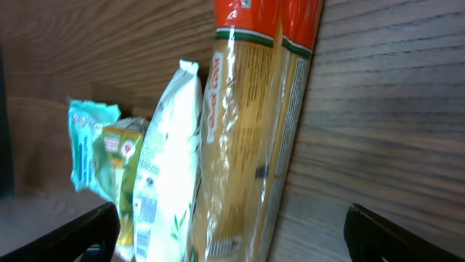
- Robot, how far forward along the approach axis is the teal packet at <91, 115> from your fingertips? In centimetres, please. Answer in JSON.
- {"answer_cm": 16.4}
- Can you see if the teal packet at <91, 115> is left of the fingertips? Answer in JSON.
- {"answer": true}
